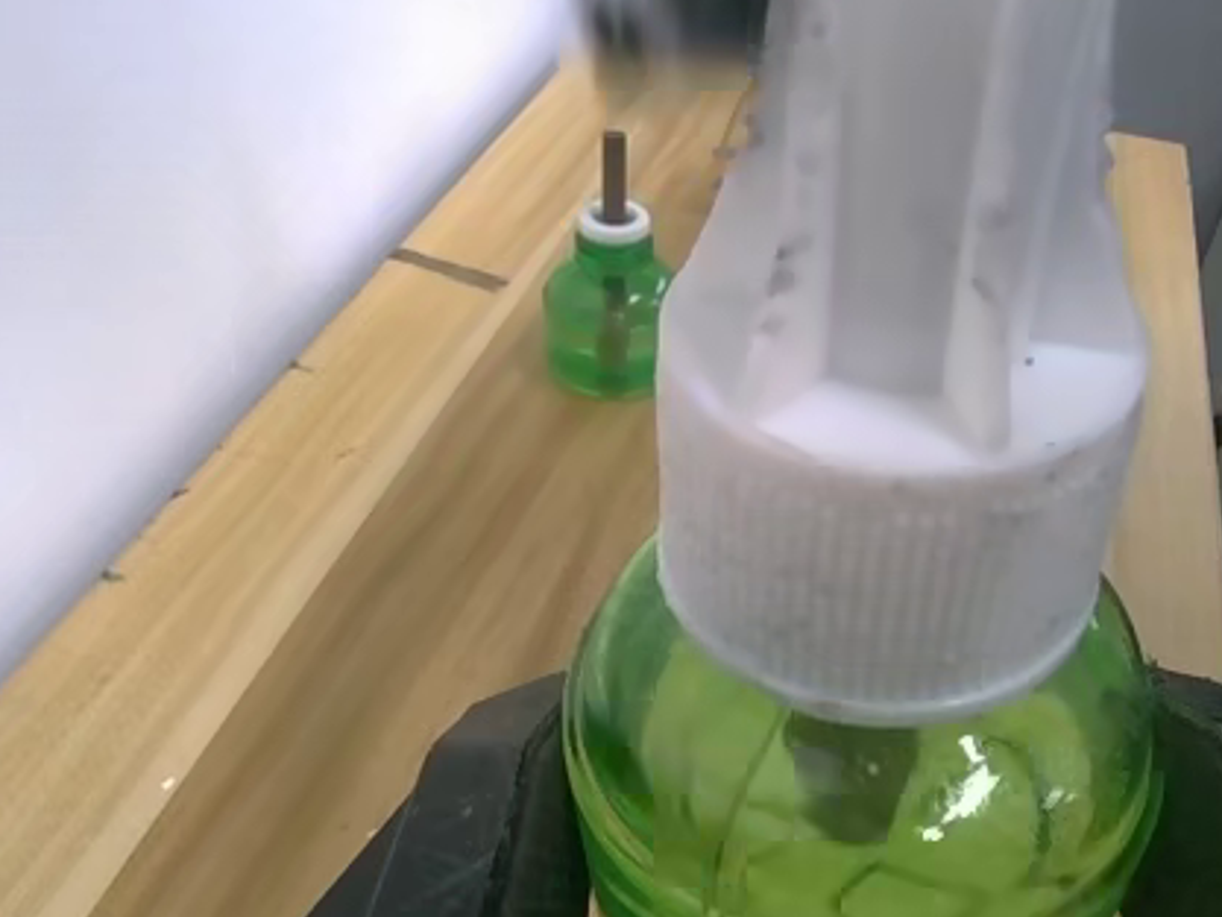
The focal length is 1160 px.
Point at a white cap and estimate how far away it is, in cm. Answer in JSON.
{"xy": [901, 379], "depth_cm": 5.6}
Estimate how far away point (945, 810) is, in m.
0.069
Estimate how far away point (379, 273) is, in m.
0.392
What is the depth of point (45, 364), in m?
0.268
